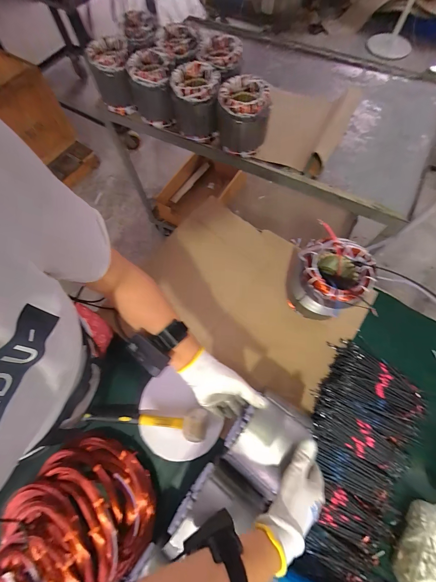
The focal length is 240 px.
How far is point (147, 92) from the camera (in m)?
0.706
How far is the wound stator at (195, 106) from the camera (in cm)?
75.2
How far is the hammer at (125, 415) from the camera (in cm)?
52.1
